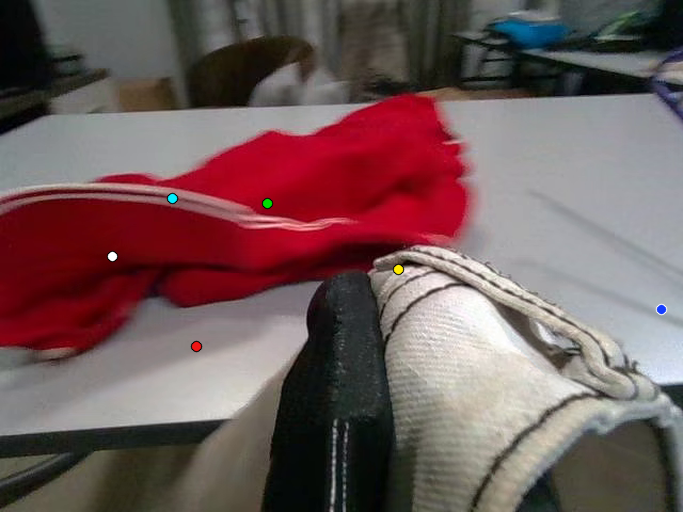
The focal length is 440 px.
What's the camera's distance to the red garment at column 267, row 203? Its depth is about 32.1 cm.
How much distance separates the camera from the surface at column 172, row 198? Somewhere near 25.0 cm.
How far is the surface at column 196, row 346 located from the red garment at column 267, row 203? Around 11.3 cm.
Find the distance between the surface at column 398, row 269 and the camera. Somewhere near 8.9 cm.
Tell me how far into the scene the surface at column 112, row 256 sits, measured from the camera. 25.8 cm or so.
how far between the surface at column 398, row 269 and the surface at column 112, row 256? About 22.5 cm.
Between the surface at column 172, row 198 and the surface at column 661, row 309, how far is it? Roughly 31.0 cm in a straight line.
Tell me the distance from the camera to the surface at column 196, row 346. The depth is 26.9 cm.
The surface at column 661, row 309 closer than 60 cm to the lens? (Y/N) Y.
